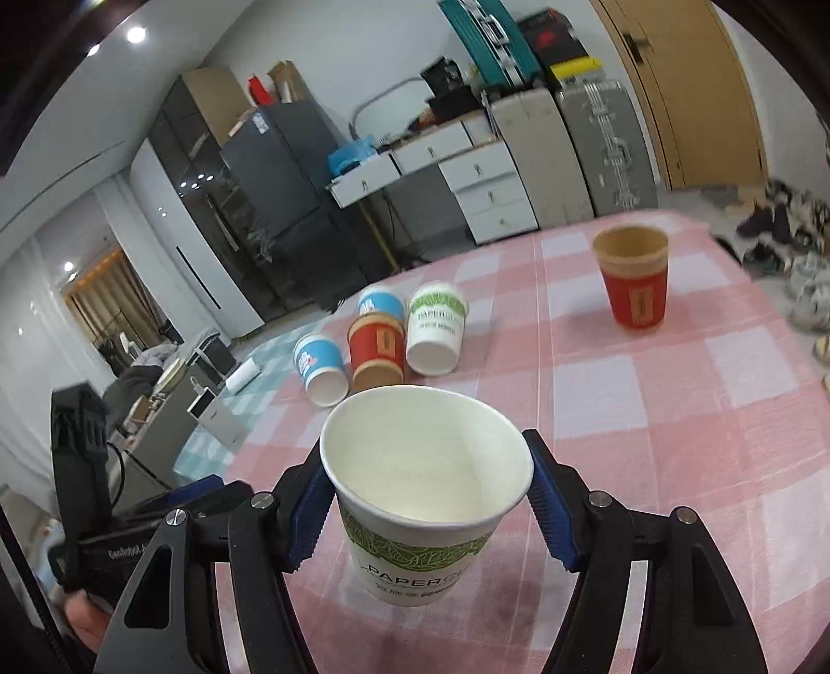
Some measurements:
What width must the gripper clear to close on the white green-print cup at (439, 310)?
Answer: About 2.4 inches
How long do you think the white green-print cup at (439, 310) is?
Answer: About 4.2 inches
